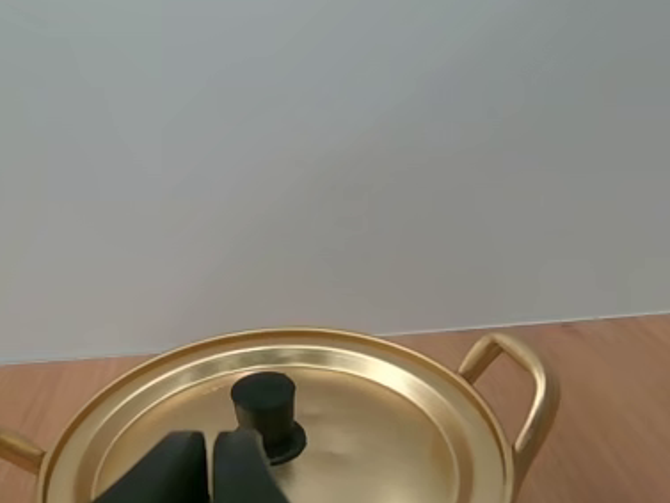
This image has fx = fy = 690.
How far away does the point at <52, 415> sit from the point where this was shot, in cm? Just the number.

38.1

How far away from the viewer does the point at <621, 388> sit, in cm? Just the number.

39.5

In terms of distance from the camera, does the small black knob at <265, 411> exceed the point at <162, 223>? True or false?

False

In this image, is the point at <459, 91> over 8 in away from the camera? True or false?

True

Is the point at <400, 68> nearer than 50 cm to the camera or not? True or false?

True

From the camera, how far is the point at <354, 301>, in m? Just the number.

0.442

